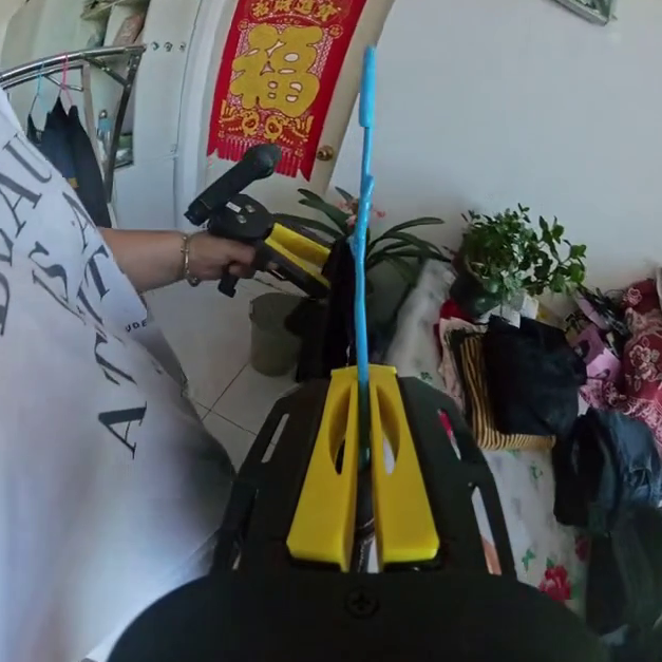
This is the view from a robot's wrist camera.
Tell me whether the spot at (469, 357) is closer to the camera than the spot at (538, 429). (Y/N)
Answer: N.
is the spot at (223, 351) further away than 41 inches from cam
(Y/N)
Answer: Y.
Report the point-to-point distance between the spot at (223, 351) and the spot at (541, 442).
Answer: 63.5 inches.
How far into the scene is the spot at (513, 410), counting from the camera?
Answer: 25.0 inches.
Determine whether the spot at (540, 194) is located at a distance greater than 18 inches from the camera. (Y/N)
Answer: Y.
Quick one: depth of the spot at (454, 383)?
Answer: 30.6 inches.
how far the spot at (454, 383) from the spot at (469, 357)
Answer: 3.6 inches.
